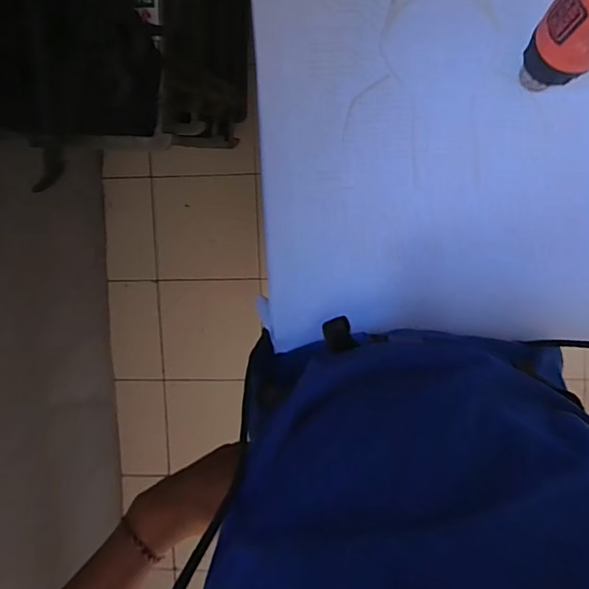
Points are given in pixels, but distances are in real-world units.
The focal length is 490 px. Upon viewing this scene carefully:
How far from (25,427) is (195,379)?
0.571 meters

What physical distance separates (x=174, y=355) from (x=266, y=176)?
1.210 m

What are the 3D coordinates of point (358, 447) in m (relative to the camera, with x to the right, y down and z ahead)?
(0.043, 0.097, 0.351)

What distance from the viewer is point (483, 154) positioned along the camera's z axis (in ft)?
1.652

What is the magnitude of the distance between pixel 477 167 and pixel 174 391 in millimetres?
1361

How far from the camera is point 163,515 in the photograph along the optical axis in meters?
0.450

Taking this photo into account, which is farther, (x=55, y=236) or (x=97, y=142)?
(x=97, y=142)

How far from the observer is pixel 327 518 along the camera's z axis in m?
0.307

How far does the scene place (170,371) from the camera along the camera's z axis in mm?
1648

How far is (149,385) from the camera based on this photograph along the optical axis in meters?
1.658

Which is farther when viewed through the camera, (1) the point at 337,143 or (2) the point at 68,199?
(2) the point at 68,199

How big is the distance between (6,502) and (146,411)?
1.877 ft

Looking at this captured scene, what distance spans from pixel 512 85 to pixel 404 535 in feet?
1.400

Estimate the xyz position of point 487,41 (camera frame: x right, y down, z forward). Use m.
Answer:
(0.201, -0.263, 0.464)

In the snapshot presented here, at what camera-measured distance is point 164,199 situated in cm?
146.4

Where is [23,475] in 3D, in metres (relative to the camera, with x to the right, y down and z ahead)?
(-0.591, 0.376, 1.166)

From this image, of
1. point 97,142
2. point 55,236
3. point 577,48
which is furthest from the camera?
point 97,142

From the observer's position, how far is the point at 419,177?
1.695 ft

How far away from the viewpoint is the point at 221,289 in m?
1.590

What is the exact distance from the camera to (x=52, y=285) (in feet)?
4.022

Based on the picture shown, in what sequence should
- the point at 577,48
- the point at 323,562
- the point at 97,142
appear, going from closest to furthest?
the point at 323,562, the point at 577,48, the point at 97,142

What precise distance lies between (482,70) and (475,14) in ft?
0.189

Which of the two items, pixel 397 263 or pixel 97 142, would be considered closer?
pixel 397 263
